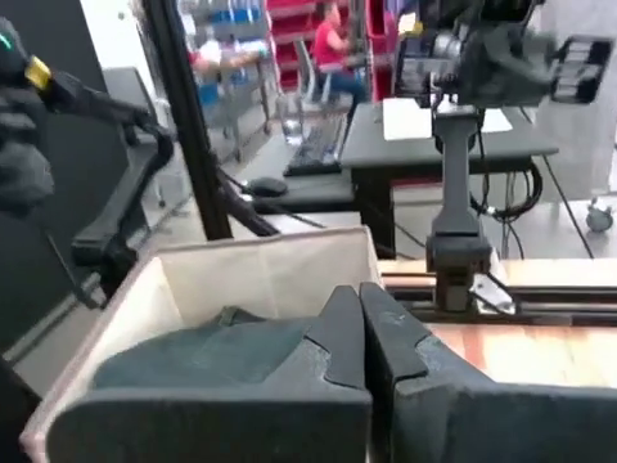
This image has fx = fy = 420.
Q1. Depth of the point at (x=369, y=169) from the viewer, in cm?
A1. about 93.7 cm

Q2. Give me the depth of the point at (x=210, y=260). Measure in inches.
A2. about 20.3 in

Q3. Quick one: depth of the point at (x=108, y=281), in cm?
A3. about 69.9 cm

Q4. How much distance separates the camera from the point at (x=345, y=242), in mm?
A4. about 505 mm

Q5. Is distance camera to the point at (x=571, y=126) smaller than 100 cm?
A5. no

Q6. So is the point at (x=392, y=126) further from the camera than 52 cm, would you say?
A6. yes

